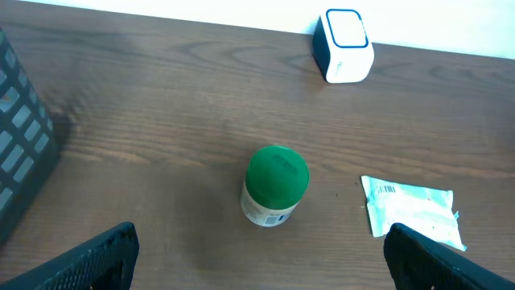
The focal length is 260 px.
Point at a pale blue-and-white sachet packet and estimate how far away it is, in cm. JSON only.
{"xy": [414, 205], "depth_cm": 34.4}
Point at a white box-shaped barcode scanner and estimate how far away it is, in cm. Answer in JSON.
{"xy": [342, 45], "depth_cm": 45.9}
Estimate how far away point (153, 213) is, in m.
0.312
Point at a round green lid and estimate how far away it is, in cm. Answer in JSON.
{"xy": [278, 171], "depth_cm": 27.1}
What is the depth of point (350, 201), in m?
0.359
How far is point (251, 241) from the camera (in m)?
0.310
